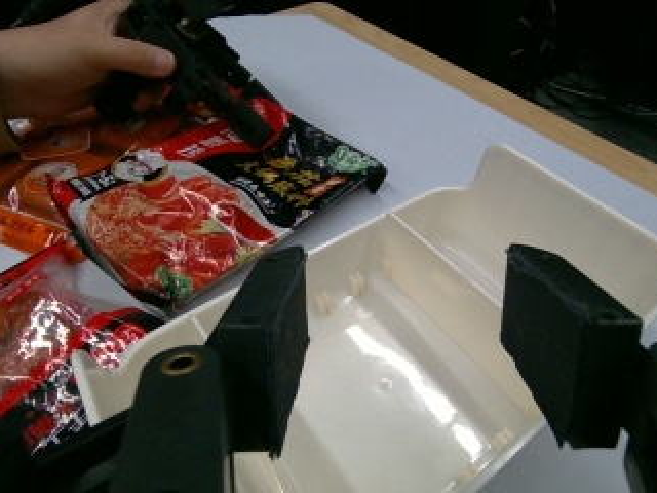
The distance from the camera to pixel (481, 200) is 27 cm.
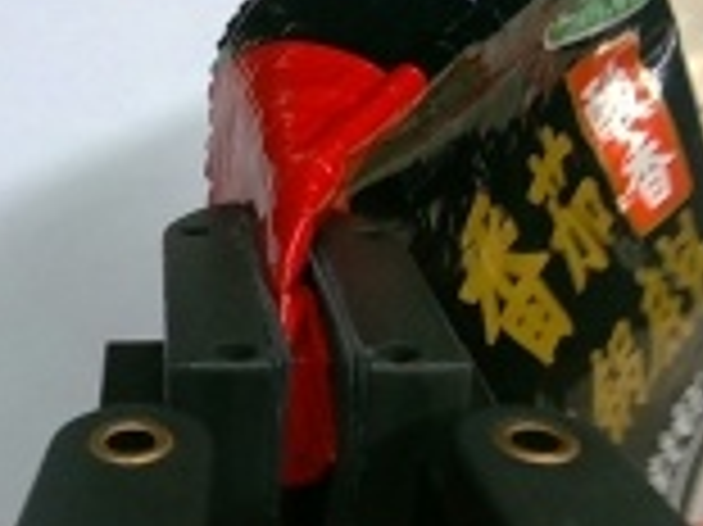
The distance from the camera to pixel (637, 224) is 15 cm.
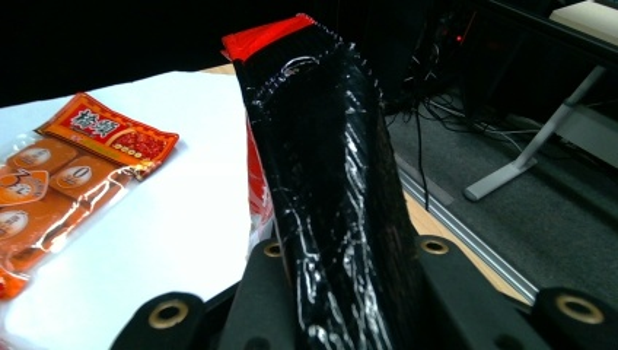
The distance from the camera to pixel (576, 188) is 152 cm.
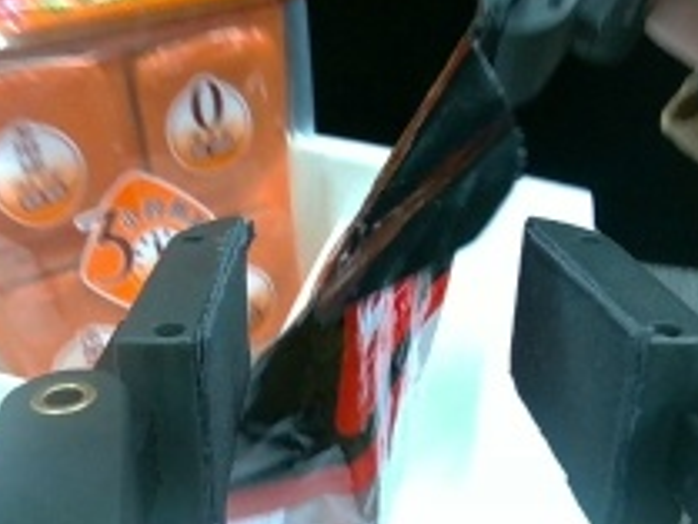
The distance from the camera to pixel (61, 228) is 26 cm.
